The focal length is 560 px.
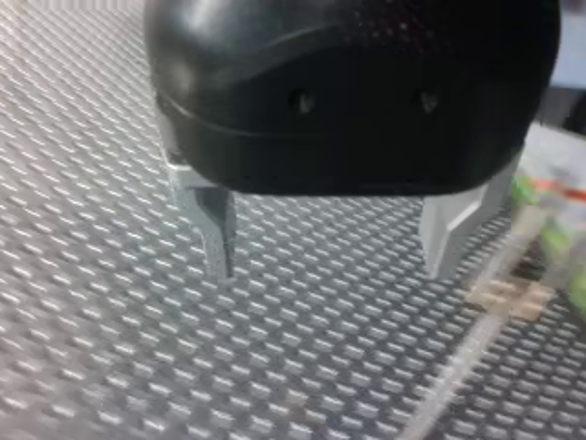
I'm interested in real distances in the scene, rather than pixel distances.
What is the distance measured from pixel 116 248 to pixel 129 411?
116 mm

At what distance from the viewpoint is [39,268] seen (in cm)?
30.7

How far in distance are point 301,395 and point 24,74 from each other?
1.195 feet

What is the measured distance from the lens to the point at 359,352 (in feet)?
1.09

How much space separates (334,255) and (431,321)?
82 mm

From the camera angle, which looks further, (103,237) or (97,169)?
(97,169)

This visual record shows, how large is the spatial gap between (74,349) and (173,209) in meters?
0.14

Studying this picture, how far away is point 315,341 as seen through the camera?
0.33m

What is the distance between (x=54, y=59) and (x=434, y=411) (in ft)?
1.47

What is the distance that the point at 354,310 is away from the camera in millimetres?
363

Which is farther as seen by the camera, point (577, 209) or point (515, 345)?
point (577, 209)

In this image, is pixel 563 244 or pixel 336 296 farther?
pixel 563 244

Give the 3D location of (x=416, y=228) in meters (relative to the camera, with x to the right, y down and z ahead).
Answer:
(0.106, 0.007, 0.477)

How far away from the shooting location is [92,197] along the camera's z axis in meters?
0.37

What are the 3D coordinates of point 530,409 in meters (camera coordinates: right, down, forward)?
(0.145, 0.116, 0.339)

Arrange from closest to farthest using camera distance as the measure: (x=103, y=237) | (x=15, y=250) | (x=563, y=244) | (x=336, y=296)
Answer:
(x=15, y=250), (x=103, y=237), (x=336, y=296), (x=563, y=244)

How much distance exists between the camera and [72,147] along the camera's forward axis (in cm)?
41.1

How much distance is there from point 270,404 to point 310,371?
0.116 feet

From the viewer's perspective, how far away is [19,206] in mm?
343

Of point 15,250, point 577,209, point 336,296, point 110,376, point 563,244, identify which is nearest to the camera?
point 110,376

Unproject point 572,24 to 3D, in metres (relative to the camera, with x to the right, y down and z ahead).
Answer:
(0.499, -0.349, 1.013)

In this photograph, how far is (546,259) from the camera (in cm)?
50.6

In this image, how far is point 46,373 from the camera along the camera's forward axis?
256mm
